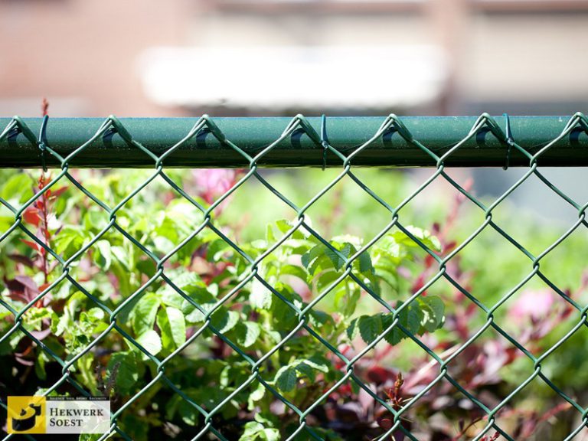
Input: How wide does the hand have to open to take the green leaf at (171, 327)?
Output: Around 2.3 centimetres
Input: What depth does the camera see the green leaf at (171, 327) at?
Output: Around 92.2 centimetres
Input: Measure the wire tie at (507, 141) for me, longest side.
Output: Around 4.9 centimetres
